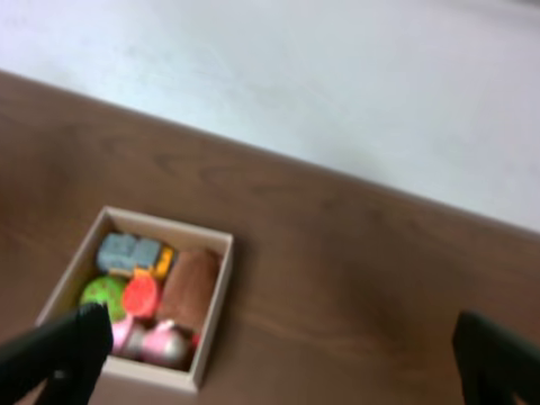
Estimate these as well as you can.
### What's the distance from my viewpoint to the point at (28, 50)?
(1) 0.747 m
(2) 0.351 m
(1) 0.747 m

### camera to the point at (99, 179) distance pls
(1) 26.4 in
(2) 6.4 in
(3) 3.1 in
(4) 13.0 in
(1) 26.4 in

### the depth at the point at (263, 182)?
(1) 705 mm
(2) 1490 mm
(1) 705 mm

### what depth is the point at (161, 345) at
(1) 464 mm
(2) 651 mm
(1) 464 mm

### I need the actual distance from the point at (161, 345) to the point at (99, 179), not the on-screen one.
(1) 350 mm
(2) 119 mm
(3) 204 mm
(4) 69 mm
(1) 350 mm

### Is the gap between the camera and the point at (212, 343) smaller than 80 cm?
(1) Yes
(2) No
(1) Yes

